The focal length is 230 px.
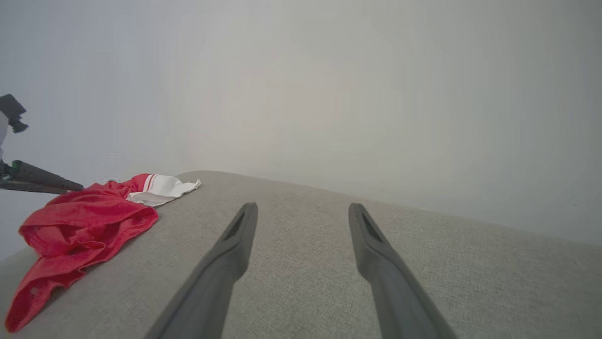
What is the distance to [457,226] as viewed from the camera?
0.283 metres

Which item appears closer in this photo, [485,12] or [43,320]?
[43,320]

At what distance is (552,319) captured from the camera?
0.166 m

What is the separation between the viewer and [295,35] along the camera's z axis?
0.487m

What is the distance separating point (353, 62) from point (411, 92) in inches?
4.81

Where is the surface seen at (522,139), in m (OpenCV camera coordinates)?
(0.352, -0.049, 0.360)

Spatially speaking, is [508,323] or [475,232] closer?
[508,323]

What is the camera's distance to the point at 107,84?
0.728 meters

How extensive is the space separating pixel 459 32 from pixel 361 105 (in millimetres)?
190

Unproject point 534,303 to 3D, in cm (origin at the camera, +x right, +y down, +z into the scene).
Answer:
(19.0, 10.8, 18.0)

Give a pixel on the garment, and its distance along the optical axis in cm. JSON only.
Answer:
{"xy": [84, 226], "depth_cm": 31.0}

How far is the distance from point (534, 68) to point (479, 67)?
0.224 feet

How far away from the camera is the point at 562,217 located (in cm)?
36.7

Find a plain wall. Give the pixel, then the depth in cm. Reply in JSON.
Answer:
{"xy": [328, 94], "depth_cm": 49.8}

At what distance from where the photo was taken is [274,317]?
0.196 meters

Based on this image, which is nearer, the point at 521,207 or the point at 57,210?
the point at 57,210

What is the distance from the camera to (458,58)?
367 mm

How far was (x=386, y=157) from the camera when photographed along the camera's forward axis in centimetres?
48.4

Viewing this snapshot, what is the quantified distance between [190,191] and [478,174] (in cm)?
52.8
